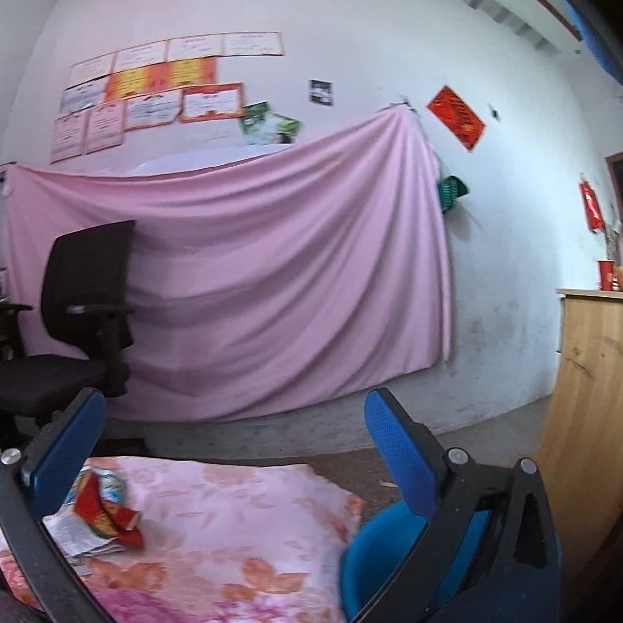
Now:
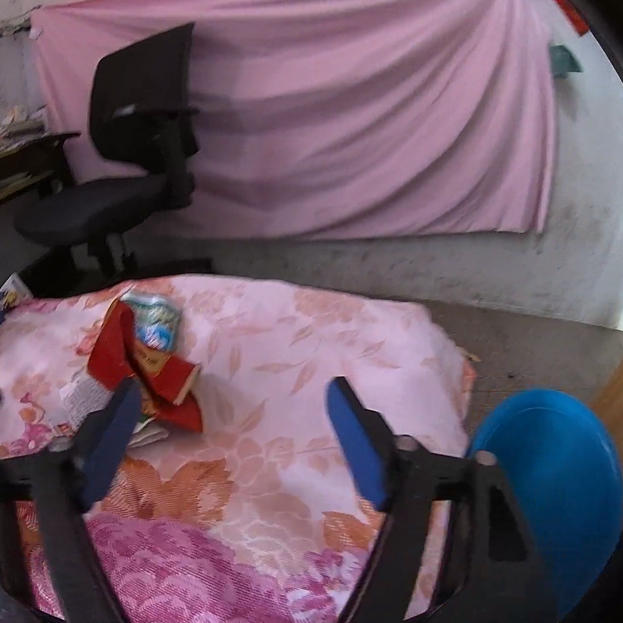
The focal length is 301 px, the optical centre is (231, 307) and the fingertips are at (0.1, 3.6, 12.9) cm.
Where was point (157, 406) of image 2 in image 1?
[115, 530]
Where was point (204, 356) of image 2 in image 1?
[143, 507]
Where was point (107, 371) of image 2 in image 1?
[87, 510]
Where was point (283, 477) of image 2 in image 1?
[197, 568]
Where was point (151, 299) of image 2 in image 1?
[104, 471]
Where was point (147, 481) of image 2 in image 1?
[113, 571]
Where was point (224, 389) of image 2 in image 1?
[158, 527]
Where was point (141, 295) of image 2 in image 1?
[95, 468]
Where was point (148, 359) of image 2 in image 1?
[108, 506]
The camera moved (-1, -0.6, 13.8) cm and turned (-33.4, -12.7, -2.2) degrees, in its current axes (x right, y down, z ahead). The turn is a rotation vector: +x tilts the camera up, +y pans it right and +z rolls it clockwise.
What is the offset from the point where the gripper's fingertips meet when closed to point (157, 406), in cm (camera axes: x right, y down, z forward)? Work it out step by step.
In image 1: (115, 530)
Lens distortion: too large to triangulate
Depth by eye ≈ 15.8 cm
Right of the camera ≈ -4.1 cm
Down from the camera ≈ 5.5 cm
From the fingertips = (right, down, depth) − fingertips = (-4.1, 5.5, 15.8) − (0.1, 3.6, 12.9) = (-4.2, 1.9, 2.9) cm
Would the fingertips close on that exact spot? no
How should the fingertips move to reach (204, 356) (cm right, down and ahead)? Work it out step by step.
In image 1: (143, 507)
Lens distortion: too large to triangulate
Depth by eye ≈ 23.2 cm
Right of the camera = (x − centre x) × depth / focal length = (204 − 231) × 23.2 / 301 = -2.1 cm
Down from the camera = (y − centre y) × depth / focal length = (356 − 307) × 23.2 / 301 = 3.8 cm
From the fingertips = (right, down, depth) − fingertips = (-2.1, 3.8, 23.2) − (0.1, 3.6, 12.9) = (-2.2, 0.2, 10.3) cm
Would the fingertips close on that exact spot? no
